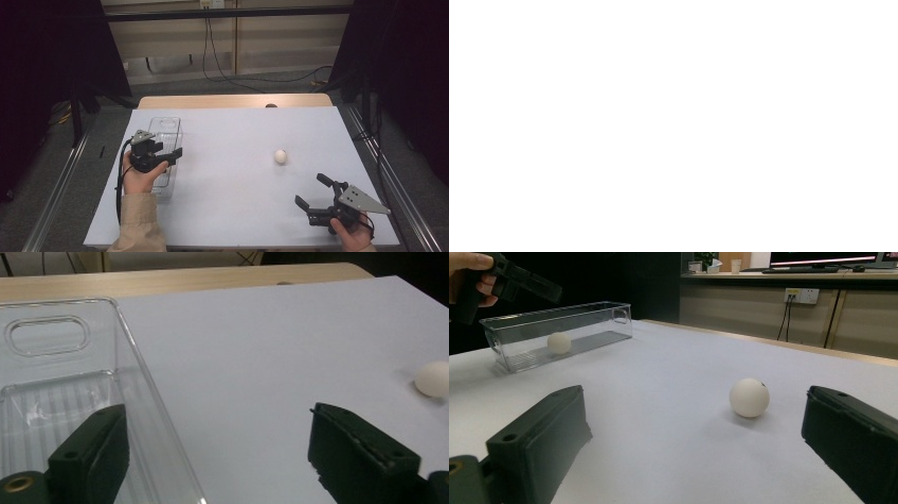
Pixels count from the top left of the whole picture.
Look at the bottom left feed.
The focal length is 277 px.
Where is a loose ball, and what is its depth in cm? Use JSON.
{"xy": [438, 378], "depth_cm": 29.2}
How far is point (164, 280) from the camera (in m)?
0.416
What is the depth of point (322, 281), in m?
0.512
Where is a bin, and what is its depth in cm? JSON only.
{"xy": [151, 448], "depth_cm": 21.5}
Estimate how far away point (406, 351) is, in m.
0.369
